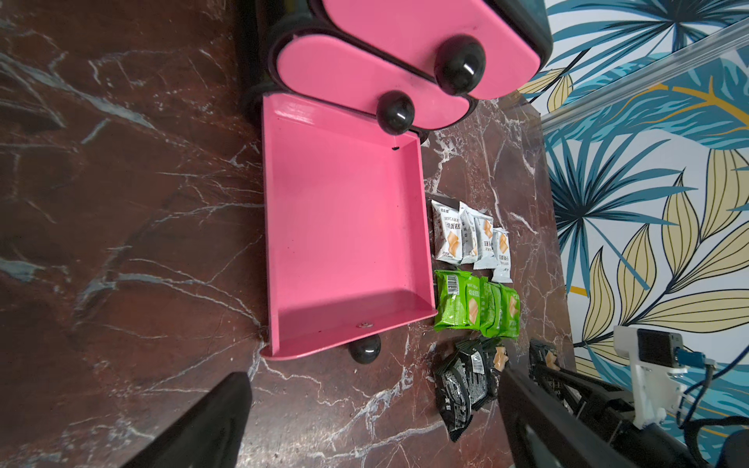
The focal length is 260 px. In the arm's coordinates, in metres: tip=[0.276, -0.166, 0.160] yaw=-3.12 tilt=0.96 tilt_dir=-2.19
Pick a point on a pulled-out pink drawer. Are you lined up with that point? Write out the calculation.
Pulled-out pink drawer: at (344, 242)
Going straight down, the gripper lands at: (267, 345)
Gap right in the image ≈ 0.074 m
Gap up in the image ≈ 0.079 m
Image right, in the arm's axes = (cos(yaw), sin(yaw)) = (cos(-3.12), sin(-3.12)) = (-1.000, -0.022)
Image up, in the arm's axes = (-sin(yaw), cos(yaw)) = (0.022, -1.000)
Move = gap right * image right + gap up * image up = 0.074 * (-1.000, -0.022) + 0.079 * (0.022, -1.000) = (-0.072, -0.081) m
Goal = tip + move = (0.276, -0.166) + (-0.072, -0.081) = (0.204, -0.247) m
Length of the move = sqrt((-0.072)^2 + (-0.081)^2) = 0.108 m
Lined up (within 0.02 m)? 0.108 >= 0.02, so no
